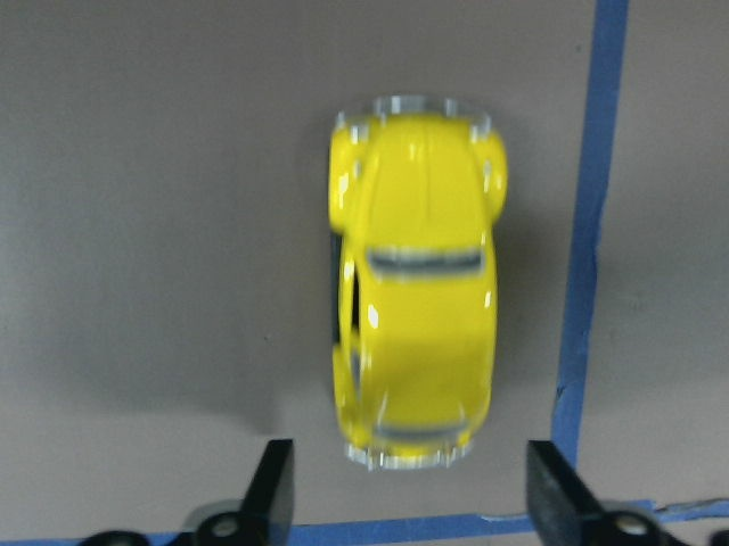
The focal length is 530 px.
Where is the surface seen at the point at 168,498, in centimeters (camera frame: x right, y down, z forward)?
(-6.7, 7.5, 17.8)

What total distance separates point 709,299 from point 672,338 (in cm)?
1.7

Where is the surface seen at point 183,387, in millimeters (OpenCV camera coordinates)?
(-58, 36, 168)

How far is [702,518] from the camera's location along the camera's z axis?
0.200 metres

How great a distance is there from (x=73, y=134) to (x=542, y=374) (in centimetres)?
16.2

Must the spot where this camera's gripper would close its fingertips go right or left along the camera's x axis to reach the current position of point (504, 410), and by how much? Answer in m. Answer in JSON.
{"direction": "right", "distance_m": 0.034}

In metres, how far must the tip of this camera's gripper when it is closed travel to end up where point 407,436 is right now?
0.026

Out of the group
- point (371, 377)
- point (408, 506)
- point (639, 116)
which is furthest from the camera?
point (408, 506)

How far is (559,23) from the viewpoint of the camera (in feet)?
0.492

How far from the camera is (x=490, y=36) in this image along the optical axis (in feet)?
0.489

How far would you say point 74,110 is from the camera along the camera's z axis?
145 millimetres

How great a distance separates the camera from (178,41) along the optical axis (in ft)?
0.468

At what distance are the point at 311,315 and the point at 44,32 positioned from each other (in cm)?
10.6

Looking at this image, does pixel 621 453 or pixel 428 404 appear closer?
pixel 428 404

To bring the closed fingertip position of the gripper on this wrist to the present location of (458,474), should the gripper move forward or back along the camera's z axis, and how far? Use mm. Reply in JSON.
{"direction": "forward", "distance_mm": 25}

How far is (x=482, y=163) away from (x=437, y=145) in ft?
0.044

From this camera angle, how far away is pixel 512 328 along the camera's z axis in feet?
0.567

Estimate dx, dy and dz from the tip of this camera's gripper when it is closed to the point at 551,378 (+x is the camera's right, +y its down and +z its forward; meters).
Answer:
(0.050, -0.023, 0.019)

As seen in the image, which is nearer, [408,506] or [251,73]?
[251,73]

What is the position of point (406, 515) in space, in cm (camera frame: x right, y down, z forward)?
(1.4, 8.6, 18.8)

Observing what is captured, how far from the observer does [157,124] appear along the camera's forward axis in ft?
0.484

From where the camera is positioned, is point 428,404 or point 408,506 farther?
point 408,506

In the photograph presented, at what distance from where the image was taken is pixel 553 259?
16.8 cm

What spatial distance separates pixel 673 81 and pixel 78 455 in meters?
0.219

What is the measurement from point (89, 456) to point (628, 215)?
189 mm

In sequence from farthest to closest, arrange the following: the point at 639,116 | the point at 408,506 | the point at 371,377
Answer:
the point at 408,506
the point at 639,116
the point at 371,377

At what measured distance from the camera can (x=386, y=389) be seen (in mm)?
137
